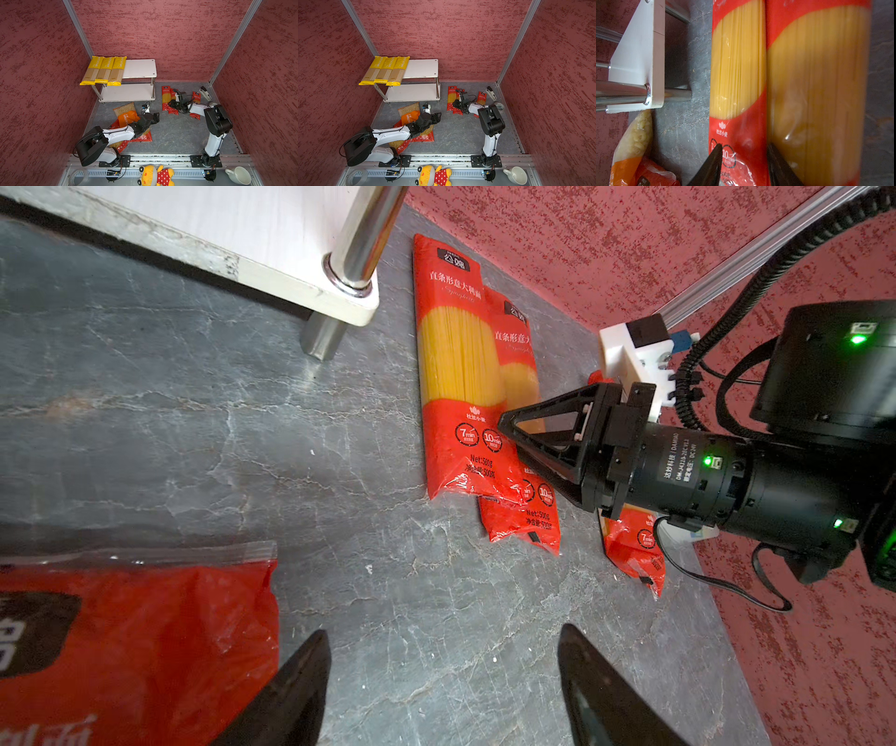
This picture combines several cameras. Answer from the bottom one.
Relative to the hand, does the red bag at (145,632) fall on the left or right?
Left.
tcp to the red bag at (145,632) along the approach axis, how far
1.3 centimeters.
